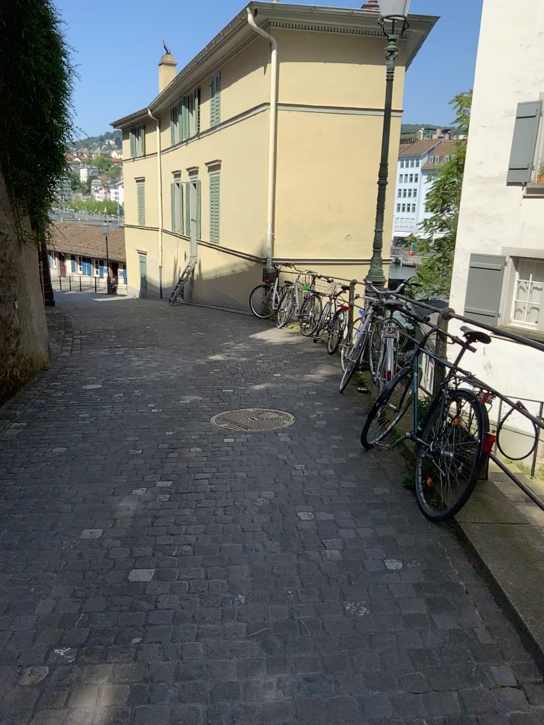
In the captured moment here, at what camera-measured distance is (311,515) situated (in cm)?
322

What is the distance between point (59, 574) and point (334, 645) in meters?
1.26

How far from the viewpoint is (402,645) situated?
216cm

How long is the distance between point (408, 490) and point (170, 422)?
7.08 ft

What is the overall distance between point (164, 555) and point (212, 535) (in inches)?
11.2

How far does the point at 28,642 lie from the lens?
221 cm

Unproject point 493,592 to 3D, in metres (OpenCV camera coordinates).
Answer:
(0.90, 0.95, 2.48)

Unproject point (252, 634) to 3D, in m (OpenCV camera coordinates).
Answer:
(-0.08, 1.01, 2.24)

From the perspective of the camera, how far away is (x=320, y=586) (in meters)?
2.55

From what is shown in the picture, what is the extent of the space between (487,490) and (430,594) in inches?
42.7

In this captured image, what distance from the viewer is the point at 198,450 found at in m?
4.25

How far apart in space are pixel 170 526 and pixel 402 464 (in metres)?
1.64

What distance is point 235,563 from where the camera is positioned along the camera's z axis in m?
2.74

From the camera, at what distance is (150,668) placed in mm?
2066

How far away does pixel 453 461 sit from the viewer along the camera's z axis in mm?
3105

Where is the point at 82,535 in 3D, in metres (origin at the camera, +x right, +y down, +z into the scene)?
(-0.95, 0.87, 3.01)

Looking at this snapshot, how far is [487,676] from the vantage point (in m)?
2.00
